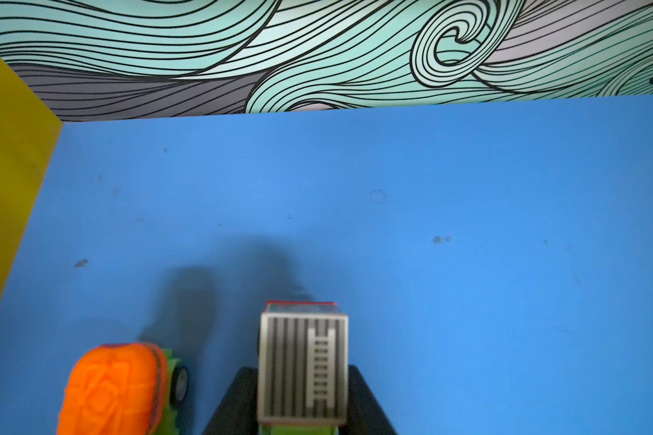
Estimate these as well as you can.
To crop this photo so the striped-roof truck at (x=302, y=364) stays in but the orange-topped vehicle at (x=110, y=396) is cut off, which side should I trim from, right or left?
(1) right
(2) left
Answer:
2
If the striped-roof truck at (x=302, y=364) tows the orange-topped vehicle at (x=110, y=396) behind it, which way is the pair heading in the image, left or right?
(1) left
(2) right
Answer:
2
